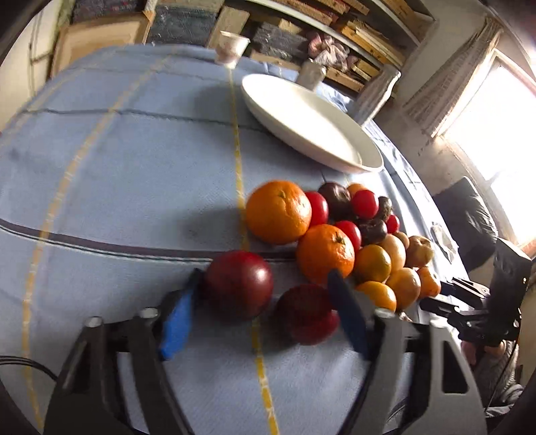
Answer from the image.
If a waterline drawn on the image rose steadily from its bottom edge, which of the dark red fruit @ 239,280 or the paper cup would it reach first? The dark red fruit.
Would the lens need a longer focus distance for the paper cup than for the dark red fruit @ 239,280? Yes.
